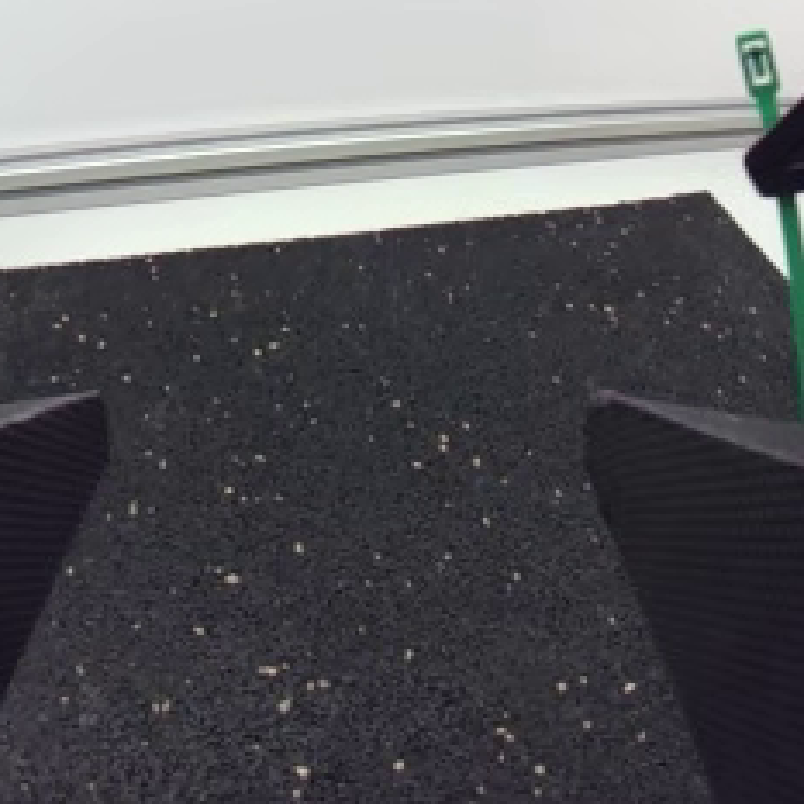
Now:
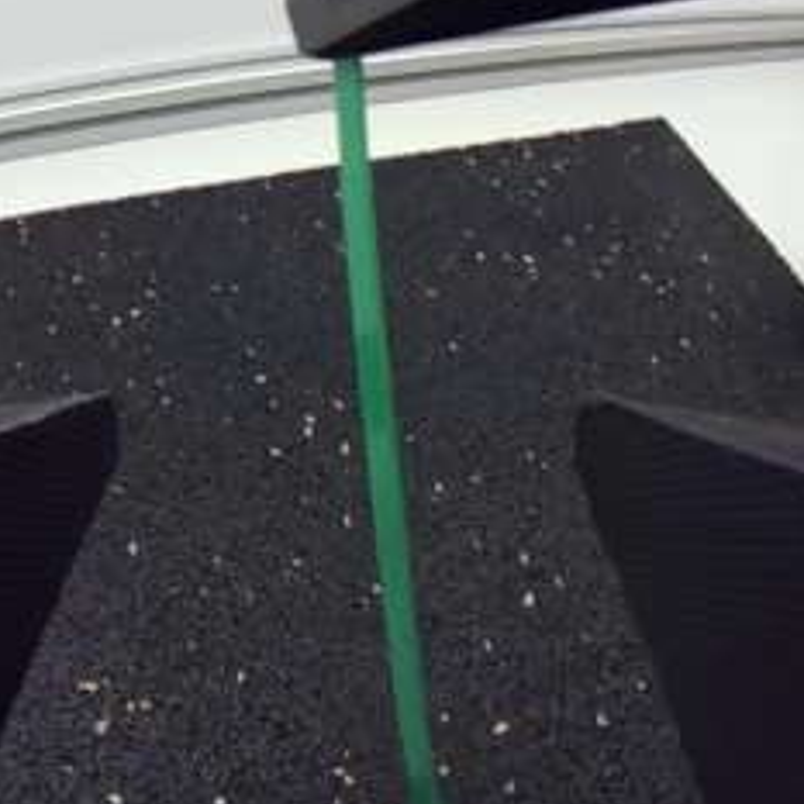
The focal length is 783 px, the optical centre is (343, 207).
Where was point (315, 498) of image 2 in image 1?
[456, 502]
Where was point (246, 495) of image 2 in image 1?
[396, 500]
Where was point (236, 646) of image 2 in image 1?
[401, 629]
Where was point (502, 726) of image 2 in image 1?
[629, 685]
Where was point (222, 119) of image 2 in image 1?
[325, 178]
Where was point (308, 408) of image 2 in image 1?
[441, 429]
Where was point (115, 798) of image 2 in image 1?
[300, 770]
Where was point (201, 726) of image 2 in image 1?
[376, 699]
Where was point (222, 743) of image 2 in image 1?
[396, 712]
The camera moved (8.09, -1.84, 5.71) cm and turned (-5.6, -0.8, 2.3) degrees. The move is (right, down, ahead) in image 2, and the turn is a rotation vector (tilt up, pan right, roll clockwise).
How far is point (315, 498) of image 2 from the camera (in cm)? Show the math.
Same point in image 1: (456, 502)
Lens distortion: too large to triangulate
Depth by eye ≈ 33.2 cm
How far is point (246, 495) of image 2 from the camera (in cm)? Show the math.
Same point in image 1: (396, 500)
Lens distortion: too large to triangulate
Depth by eye ≈ 33.2 cm
